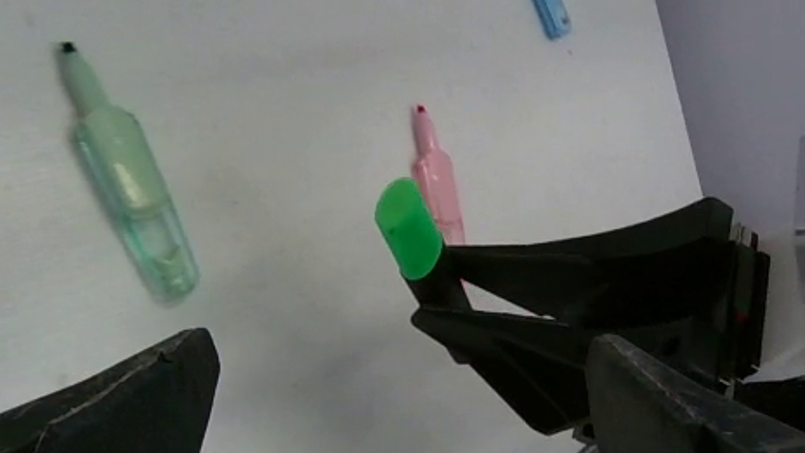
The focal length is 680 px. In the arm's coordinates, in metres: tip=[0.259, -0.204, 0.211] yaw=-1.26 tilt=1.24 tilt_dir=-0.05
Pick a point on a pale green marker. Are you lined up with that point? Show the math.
Pale green marker: at (110, 134)
Going straight down, the gripper lands at: (81, 375)
Error right in the image ≈ -0.003 m
Error up in the image ≈ 0.101 m
Image right, in the arm's axes = (cos(yaw), sin(yaw)) = (cos(-1.26), sin(-1.26)) = (0.306, -0.952)
Image up, in the arm's axes = (-sin(yaw), cos(yaw)) = (0.952, 0.306)
Move = error right × image right + error up × image up = -0.003 × (0.306, -0.952) + 0.101 × (0.952, 0.306) = (0.095, 0.034) m
New position = tip + move = (0.259, -0.204) + (0.095, 0.034) = (0.354, -0.170) m
Distance to move = √(0.095² + 0.034²) = 0.101 m
Lined up (within 0.02 m)? 0.101 ≥ 0.02, so no
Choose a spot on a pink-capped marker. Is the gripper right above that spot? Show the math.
Pink-capped marker: at (432, 172)
Going straight down, the gripper lands at: (81, 375)
Error right in the image ≈ 0.191 m
Error up in the image ≈ 0.132 m
Image right, in the arm's axes = (cos(yaw), sin(yaw)) = (cos(-1.26), sin(-1.26)) = (0.306, -0.952)
Image up, in the arm's axes = (-sin(yaw), cos(yaw)) = (0.952, 0.306)
Move = error right × image right + error up × image up = 0.191 × (0.306, -0.952) + 0.132 × (0.952, 0.306) = (0.184, -0.141) m
New position = tip + move = (0.259, -0.204) + (0.184, -0.141) = (0.443, -0.345) m
Distance to move = √(0.184² + (-0.141)²) = 0.232 m
Lined up (within 0.02 m)? 0.232 ≥ 0.02, so no
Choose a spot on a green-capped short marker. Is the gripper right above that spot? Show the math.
Green-capped short marker: at (406, 224)
Going straight down, the gripper lands at: (81, 375)
Error right in the image ≈ 0.069 m
Error up in the image ≈ 0.055 m
Image right, in the arm's axes = (cos(yaw), sin(yaw)) = (cos(-1.26), sin(-1.26)) = (0.306, -0.952)
Image up, in the arm's axes = (-sin(yaw), cos(yaw)) = (0.952, 0.306)
Move = error right × image right + error up × image up = 0.069 × (0.306, -0.952) + 0.055 × (0.952, 0.306) = (0.073, -0.049) m
New position = tip + move = (0.259, -0.204) + (0.073, -0.049) = (0.332, -0.253) m
Distance to move = √(0.073² + (-0.049)²) = 0.088 m
Lined up (within 0.02 m)? 0.088 ≥ 0.02, so no
